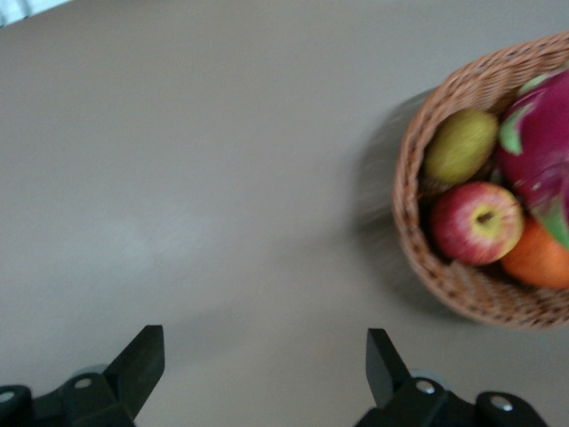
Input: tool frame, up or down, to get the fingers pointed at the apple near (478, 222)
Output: You'd move up.
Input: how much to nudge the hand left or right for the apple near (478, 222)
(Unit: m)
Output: Around 0.172 m to the right.
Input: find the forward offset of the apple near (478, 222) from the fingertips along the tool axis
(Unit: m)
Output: Roughly 0.131 m.
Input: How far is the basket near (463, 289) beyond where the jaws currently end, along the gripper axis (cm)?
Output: 13.4 cm more.
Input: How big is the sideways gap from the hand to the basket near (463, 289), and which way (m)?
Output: Approximately 0.164 m to the right.
